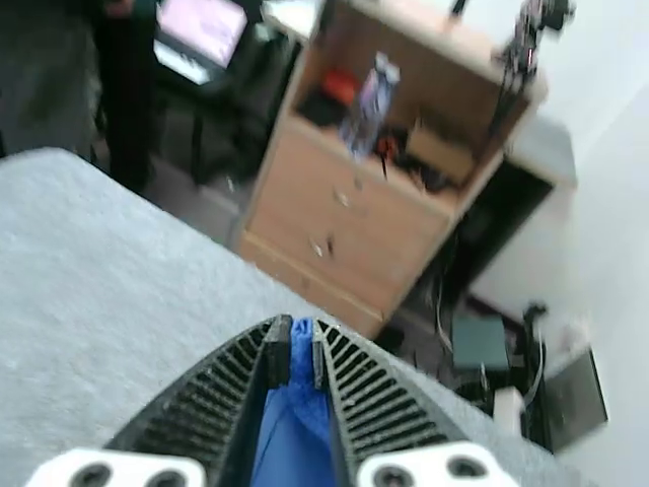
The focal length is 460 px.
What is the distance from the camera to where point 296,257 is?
153.0 centimetres

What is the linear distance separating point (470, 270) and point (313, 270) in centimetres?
74.2

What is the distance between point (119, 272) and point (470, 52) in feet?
3.406

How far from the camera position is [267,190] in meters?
1.441

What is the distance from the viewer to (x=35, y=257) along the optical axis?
0.520m

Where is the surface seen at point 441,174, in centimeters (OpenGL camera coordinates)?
(38.4, 19.7, -139.1)

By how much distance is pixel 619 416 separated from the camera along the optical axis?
124.6 cm

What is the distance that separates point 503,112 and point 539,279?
94.8cm

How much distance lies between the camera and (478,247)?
184.3 centimetres

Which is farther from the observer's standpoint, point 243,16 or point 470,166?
point 243,16

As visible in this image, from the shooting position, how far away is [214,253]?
629 millimetres

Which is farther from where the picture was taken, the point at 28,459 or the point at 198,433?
the point at 28,459

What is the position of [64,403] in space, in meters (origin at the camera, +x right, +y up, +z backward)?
(-0.230, -0.151, -0.427)

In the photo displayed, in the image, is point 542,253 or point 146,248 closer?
point 146,248

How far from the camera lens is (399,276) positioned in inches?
56.28

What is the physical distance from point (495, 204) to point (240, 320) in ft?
4.627

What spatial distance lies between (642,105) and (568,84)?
9.96 inches

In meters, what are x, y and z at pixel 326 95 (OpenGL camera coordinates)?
(0.039, 0.460, -1.481)

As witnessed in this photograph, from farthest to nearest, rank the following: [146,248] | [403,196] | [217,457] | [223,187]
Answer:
[223,187] > [403,196] > [146,248] > [217,457]

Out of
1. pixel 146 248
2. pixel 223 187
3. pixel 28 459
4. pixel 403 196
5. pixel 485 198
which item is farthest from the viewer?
pixel 223 187

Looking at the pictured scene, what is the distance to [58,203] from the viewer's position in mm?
588

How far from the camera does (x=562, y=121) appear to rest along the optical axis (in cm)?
176.9

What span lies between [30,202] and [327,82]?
3.506ft
